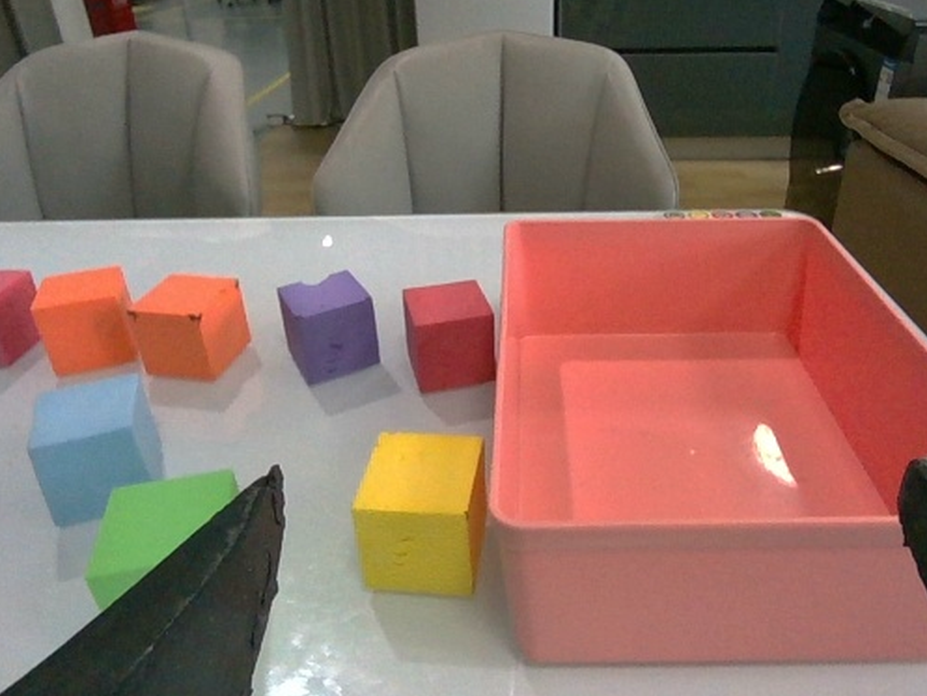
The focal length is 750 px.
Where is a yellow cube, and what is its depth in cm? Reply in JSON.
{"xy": [418, 510], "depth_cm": 37.2}
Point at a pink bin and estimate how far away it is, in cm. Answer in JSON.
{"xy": [717, 398], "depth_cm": 54.8}
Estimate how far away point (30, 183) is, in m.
1.080
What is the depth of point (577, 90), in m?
1.021
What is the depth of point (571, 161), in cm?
103.0
